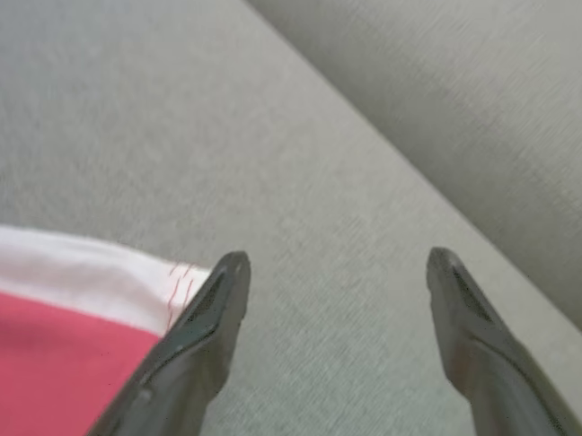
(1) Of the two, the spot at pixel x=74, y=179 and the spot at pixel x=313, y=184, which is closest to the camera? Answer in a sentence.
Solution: The spot at pixel x=74, y=179 is in front.
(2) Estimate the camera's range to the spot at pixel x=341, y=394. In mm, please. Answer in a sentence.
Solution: The spot at pixel x=341, y=394 sits about 179 mm away.
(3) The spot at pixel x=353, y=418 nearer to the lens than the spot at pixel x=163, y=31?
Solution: Yes
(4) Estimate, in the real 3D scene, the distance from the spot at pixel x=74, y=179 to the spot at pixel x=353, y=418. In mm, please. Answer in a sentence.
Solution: It's about 153 mm.
